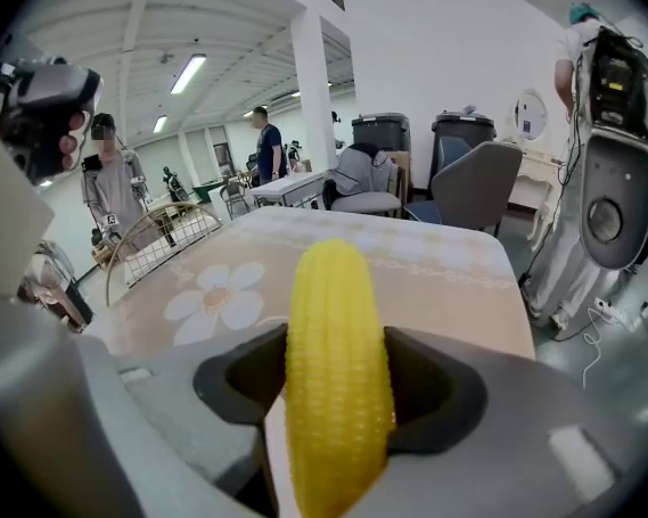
### How far apart are the point at 322,206 and the point at 413,218 in real space, point to point?
Roughly 1.444 m in a straight line.

### How far apart are the point at 378,259 and the point at 444,266 in real space, point to point?
Roughly 0.095 m in a straight line.

### How far apart are the point at 316,211 and the point at 303,204 in real space, point to point?
Roughly 1.379 m in a straight line.

### Tell me if the point at 303,204 is nearer to the camera than 1 m. Answer yes or no.
no

### i need the depth for the point at 444,266
It's roughly 0.205 m from the lens.

### Compare the depth of the point at 378,259 and the point at 322,206; which is closer to the camera?
Closer: the point at 378,259

### Tell which is farther away: the point at 413,218 or the point at 216,261.
My answer is the point at 413,218.

